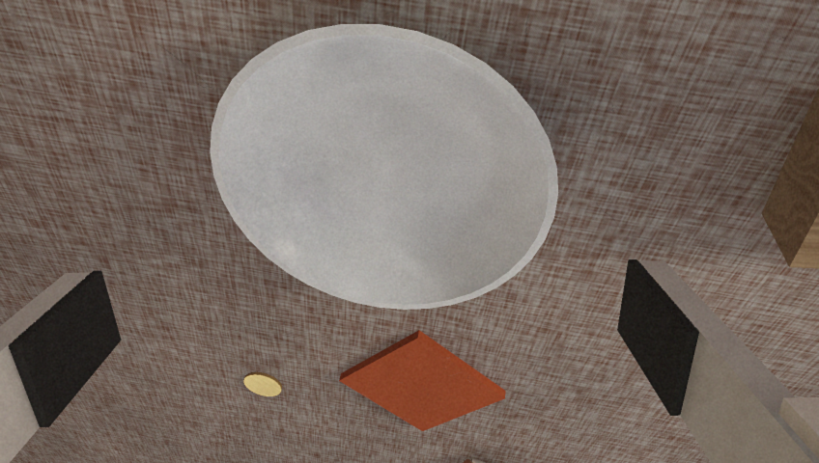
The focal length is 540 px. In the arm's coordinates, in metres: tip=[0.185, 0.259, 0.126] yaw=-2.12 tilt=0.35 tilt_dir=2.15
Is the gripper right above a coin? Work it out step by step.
Coin: at (263, 384)
Spot straight below the gripper: (422, 93)
Error right in the picture ≈ -0.097 m
Error up in the picture ≈ -0.196 m
Picture right, in the arm's axes = (cos(yaw), sin(yaw)) = (cos(-2.12), sin(-2.12)) = (-0.522, -0.853)
Picture up, in the arm's axes = (-sin(yaw), cos(yaw)) = (0.853, -0.522)
Move = error right × picture right + error up × picture up = -0.097 × (-0.522, -0.853) + (-0.196) × (0.853, -0.522) = (-0.117, 0.185) m
New position = tip + move = (0.185, 0.259) + (-0.117, 0.185) = (0.068, 0.444) m
Distance to move = √((-0.117)² + 0.185²) = 0.219 m
Lined up (within 0.02 m)? 0.219 ≥ 0.02, so no
